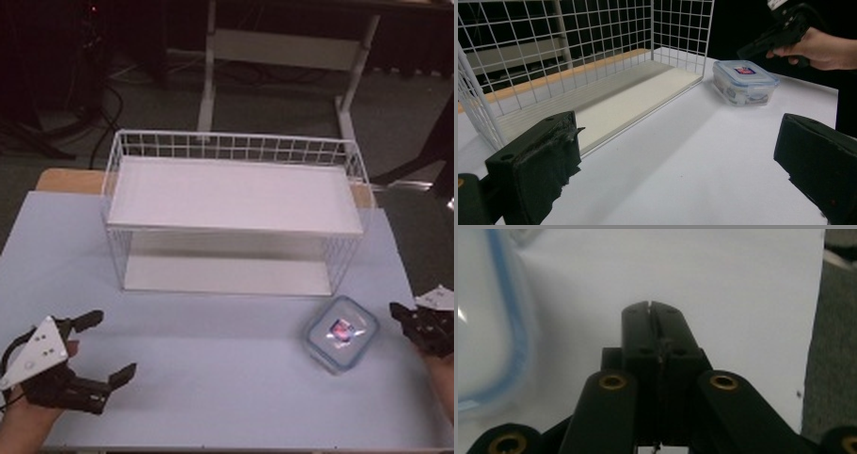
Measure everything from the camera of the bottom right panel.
farther target (point (689, 270), point (725, 447))	Point (689, 270)
3D distance between point (689, 270) and point (477, 416)	0.14 metres
point (477, 416) distance from viewpoint	0.13 metres
lens-to-point (757, 240) distance	0.22 metres
point (682, 420) vs point (602, 327) nearer camera	Point (682, 420)
lens-to-point (764, 354) distance	0.18 metres
